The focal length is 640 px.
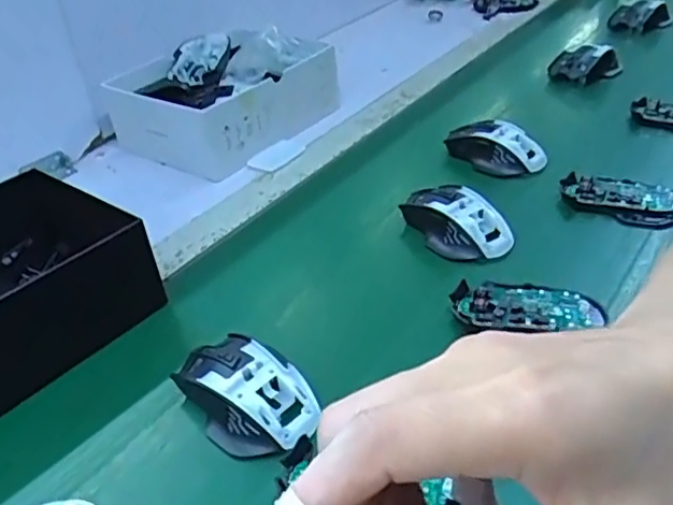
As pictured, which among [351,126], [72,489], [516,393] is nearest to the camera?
[516,393]

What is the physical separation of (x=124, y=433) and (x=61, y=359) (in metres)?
0.10

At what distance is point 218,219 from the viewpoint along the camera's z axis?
0.66 metres

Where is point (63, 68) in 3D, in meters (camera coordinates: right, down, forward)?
(-0.348, -0.236, 0.811)

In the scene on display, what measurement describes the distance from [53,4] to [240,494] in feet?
2.10

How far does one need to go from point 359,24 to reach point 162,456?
0.87m

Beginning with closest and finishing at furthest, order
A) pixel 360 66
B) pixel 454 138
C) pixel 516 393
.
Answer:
pixel 516 393, pixel 454 138, pixel 360 66

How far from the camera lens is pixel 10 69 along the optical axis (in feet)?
2.62

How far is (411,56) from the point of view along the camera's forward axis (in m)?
1.04

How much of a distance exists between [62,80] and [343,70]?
0.43 meters

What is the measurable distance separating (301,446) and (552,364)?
276 millimetres

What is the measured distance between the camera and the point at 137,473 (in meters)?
0.42

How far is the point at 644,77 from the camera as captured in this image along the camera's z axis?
89.0 centimetres

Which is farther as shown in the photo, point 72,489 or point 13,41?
point 13,41

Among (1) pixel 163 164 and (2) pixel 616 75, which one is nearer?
(1) pixel 163 164

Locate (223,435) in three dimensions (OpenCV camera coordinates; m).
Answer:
(-0.076, 0.123, 0.425)

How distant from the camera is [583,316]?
48.9 centimetres

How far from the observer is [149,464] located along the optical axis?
42.2 centimetres

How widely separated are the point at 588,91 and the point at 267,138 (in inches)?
17.01

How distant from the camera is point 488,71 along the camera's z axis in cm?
90.1

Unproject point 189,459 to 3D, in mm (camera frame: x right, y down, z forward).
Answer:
(-97, 136, 418)

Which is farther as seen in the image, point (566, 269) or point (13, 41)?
point (13, 41)

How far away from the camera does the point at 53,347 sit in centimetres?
50.1
